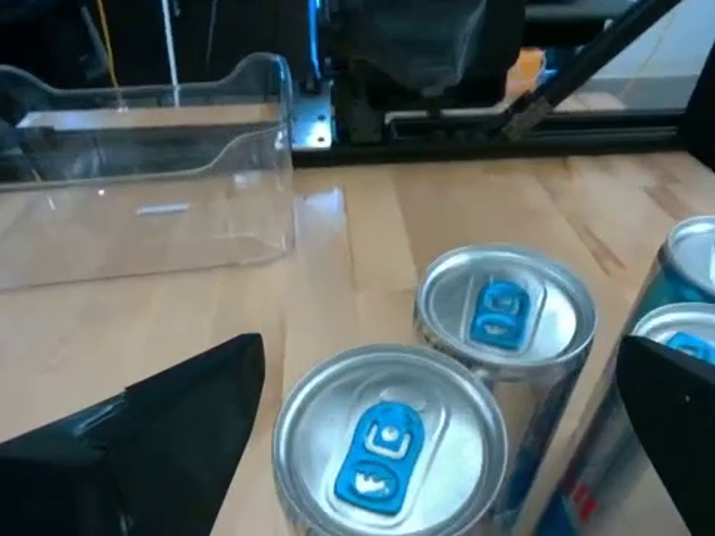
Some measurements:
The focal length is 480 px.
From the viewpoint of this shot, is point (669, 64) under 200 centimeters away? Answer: no
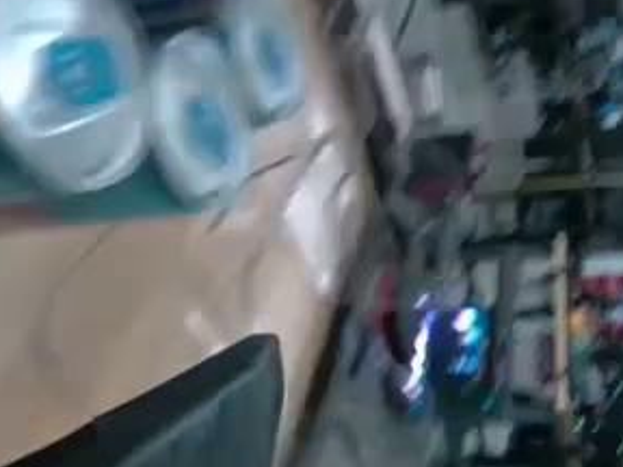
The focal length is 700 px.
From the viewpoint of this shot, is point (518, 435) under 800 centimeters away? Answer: yes
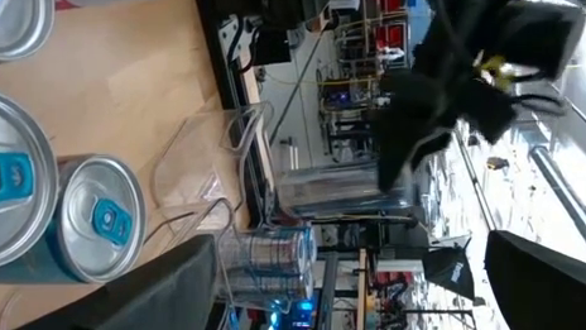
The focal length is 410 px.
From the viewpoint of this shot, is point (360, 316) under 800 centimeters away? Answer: yes
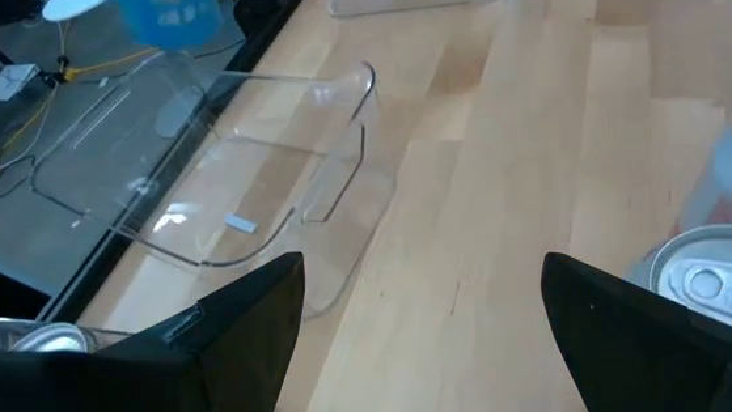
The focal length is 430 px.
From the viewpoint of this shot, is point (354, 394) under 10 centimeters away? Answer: no
